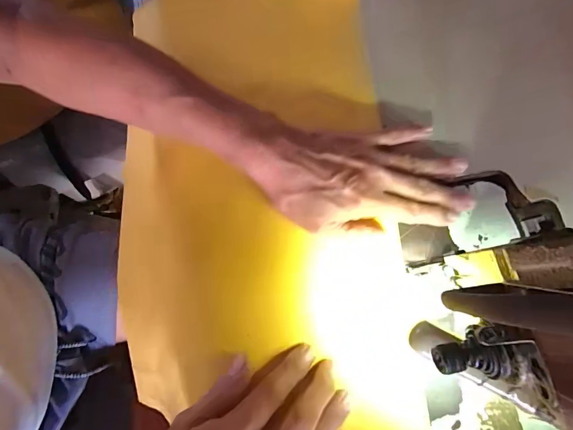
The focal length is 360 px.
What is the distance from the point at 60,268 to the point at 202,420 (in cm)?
27.7

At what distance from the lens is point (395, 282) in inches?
12.11

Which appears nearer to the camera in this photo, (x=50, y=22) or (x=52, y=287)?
(x=50, y=22)

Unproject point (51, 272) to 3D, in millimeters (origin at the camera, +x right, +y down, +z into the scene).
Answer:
(-276, 67, 404)

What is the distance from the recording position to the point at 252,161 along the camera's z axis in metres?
0.270

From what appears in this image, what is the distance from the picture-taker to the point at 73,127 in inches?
27.81

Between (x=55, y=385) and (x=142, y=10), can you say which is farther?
(x=55, y=385)

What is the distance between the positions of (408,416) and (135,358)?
25.6 centimetres

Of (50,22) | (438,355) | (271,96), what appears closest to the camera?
(438,355)

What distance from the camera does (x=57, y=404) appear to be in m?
0.392

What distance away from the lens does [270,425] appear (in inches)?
9.55

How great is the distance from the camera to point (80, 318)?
0.415 meters

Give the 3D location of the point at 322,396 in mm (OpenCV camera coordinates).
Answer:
(23, 125, 262)

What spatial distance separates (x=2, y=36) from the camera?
229 mm

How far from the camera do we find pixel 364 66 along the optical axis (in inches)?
13.11

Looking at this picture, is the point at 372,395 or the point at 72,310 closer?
the point at 372,395

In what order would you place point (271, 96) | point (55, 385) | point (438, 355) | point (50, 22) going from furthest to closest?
point (55, 385)
point (271, 96)
point (50, 22)
point (438, 355)

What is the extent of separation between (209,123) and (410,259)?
0.195 metres

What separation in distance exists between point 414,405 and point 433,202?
6.00 inches

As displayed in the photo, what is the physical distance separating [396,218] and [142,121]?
21.8 cm

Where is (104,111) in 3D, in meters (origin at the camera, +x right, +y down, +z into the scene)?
(-0.155, -0.088, 0.289)

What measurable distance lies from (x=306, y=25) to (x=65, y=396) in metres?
0.470

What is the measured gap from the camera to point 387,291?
0.308 metres
